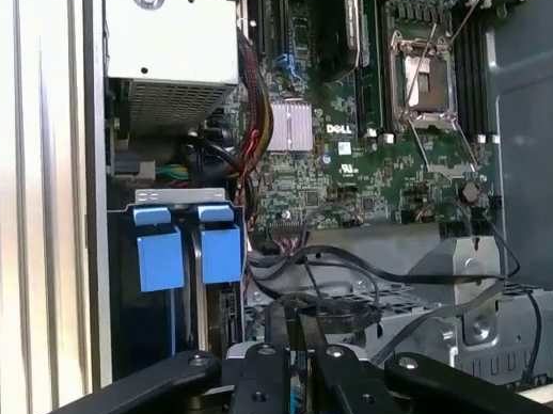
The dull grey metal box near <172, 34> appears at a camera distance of 0.197 m.
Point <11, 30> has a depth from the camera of 0.320 m.
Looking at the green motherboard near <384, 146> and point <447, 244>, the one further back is the green motherboard near <384, 146>.
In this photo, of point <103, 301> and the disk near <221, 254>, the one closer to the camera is point <103, 301>.
